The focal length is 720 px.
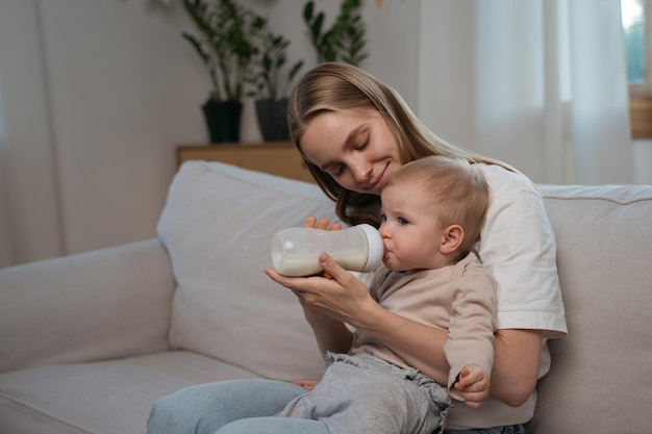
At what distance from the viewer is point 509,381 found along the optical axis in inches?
40.4

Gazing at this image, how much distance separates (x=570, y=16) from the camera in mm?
2025

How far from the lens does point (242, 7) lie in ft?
11.0

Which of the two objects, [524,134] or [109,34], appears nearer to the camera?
[524,134]

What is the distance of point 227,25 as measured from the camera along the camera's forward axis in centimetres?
346

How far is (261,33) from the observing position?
3.42 meters

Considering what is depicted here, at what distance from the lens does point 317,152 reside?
130 cm

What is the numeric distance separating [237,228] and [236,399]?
30.1 inches

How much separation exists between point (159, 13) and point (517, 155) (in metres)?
2.01

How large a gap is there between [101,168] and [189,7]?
0.82 metres

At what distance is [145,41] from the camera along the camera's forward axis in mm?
3398

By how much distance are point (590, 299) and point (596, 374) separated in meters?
0.12

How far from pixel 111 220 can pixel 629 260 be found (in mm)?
2597

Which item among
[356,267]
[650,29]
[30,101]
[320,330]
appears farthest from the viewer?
[30,101]

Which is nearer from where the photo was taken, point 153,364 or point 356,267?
point 356,267

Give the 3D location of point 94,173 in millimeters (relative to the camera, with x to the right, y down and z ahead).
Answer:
(-1036, -196, 3225)

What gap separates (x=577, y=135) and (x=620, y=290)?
100cm

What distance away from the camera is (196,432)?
108cm

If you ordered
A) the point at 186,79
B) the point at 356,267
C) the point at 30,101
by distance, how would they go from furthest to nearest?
the point at 186,79 > the point at 30,101 > the point at 356,267

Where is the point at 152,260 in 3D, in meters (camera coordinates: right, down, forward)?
(-0.49, 0.12, 2.03)

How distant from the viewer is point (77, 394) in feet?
5.12

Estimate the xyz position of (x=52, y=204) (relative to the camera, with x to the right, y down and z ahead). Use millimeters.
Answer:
(-1163, -53, 3066)

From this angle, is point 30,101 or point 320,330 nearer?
point 320,330
